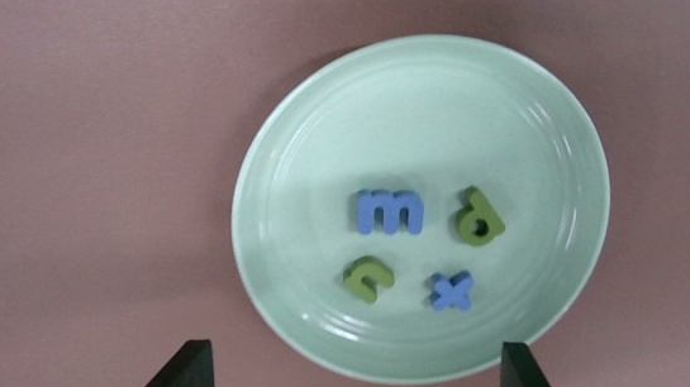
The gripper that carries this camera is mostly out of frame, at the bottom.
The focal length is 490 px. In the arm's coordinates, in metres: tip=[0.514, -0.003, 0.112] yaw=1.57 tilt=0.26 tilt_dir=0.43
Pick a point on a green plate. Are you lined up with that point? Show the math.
Green plate: pixel (436, 116)
Where the gripper would land: (345, 227)
Error right in the image ≈ 0.051 m
Error up in the image ≈ 0.061 m
Image right, in the arm's axes = (cos(yaw), sin(yaw)) = (cos(1.57), sin(1.57)) = (0.001, 1.000)
Image up, in the arm's axes = (-sin(yaw), cos(yaw)) = (-1.000, 0.001)
Move = error right × image right + error up × image up = 0.051 × (0.001, 1.000) + 0.061 × (-1.000, 0.001) = (-0.061, 0.051) m
Target = tip + move = (0.514, -0.003) + (-0.061, 0.051) = (0.453, 0.048) m
Distance to move = √((-0.061)² + 0.051²) = 0.080 m
Lined up (within 0.02 m)? 0.080 ≥ 0.02, so no
